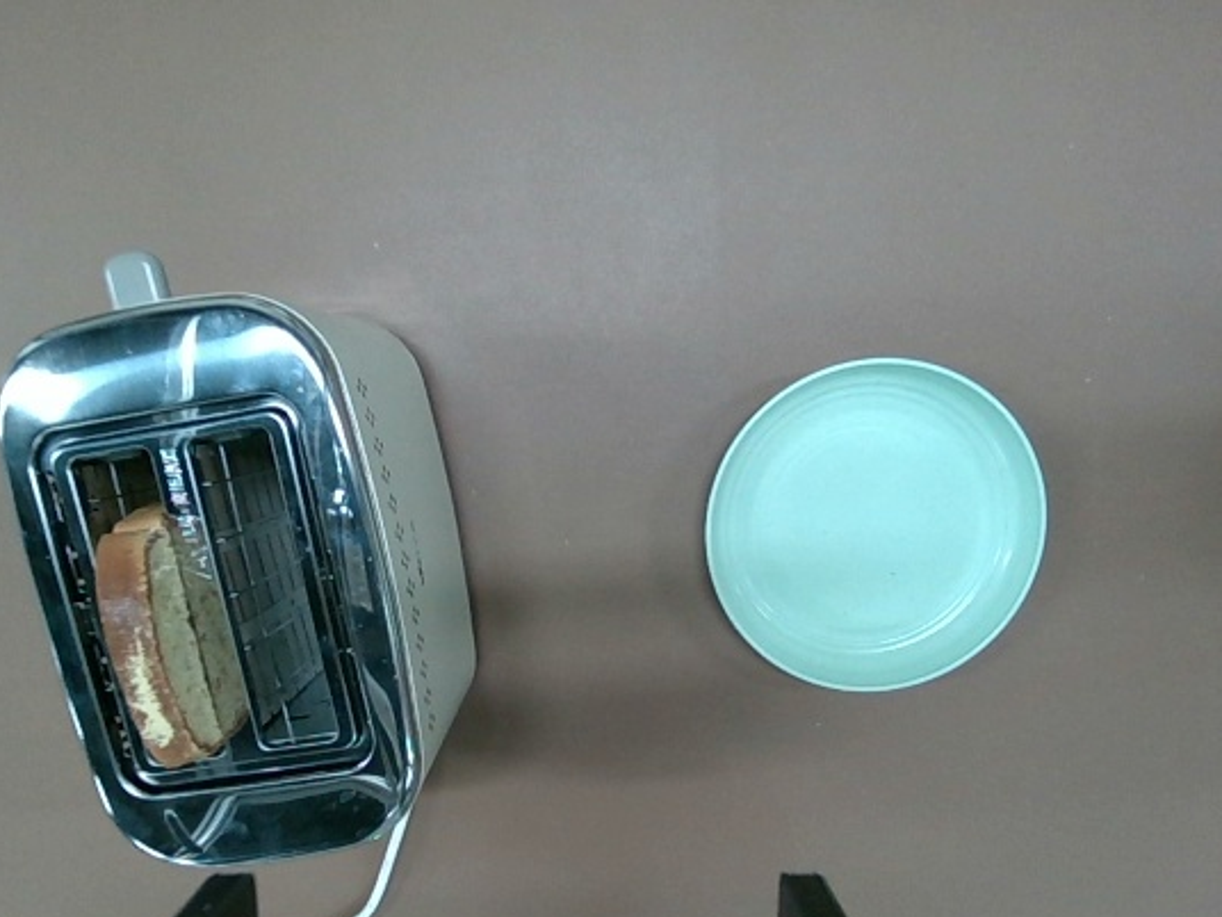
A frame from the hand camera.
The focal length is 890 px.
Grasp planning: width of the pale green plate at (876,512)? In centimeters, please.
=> about 19.7 centimeters
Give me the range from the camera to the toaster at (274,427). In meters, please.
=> about 0.359 meters
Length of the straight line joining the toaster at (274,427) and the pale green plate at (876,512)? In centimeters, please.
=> about 35.0 centimeters
